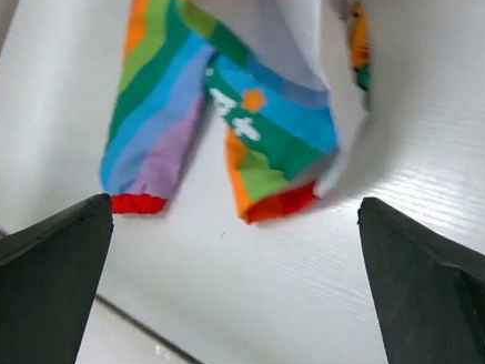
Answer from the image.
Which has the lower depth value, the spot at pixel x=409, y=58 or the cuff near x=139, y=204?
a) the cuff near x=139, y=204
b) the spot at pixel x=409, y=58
b) the spot at pixel x=409, y=58

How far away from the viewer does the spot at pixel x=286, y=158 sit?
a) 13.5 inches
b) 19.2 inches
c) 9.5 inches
a) 13.5 inches

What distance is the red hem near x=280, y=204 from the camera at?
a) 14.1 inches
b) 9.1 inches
a) 14.1 inches

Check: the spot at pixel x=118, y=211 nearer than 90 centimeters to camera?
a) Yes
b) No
a) Yes

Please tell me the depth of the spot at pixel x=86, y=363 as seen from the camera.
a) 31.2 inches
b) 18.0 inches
b) 18.0 inches

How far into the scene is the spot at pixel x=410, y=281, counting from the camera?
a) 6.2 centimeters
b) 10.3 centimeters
b) 10.3 centimeters

